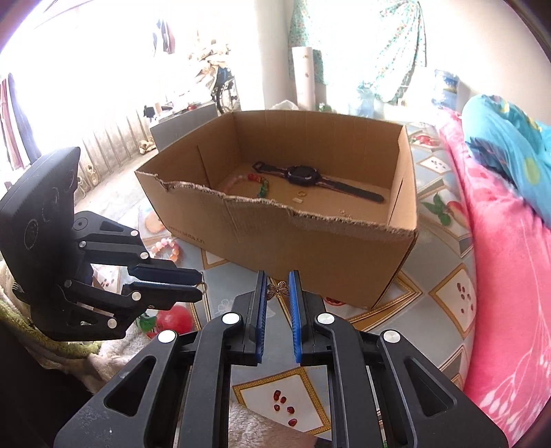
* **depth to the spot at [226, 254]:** 247 millimeters
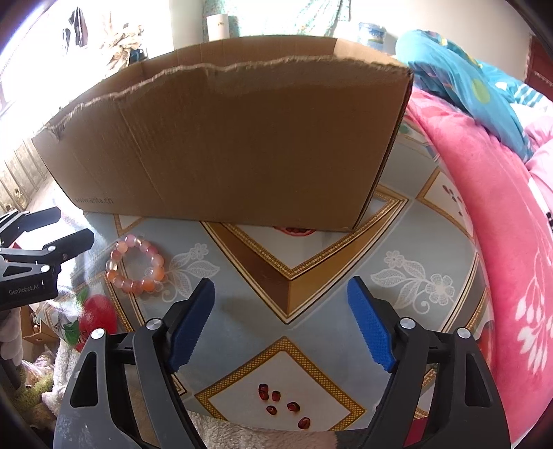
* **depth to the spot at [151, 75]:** 217 millimeters
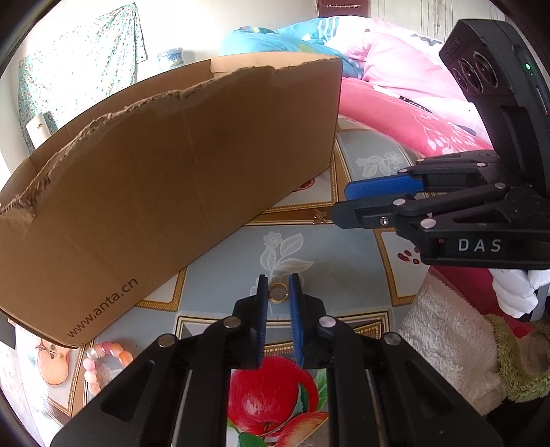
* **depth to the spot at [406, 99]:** 334 millimeters
